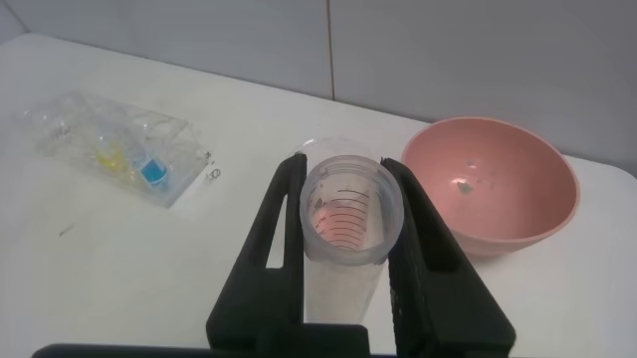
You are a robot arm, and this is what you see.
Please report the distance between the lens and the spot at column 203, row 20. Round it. ~50 centimeters
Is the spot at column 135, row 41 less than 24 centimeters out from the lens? No
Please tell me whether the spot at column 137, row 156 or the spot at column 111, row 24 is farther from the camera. The spot at column 111, row 24
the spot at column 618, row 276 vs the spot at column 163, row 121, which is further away The spot at column 163, row 121
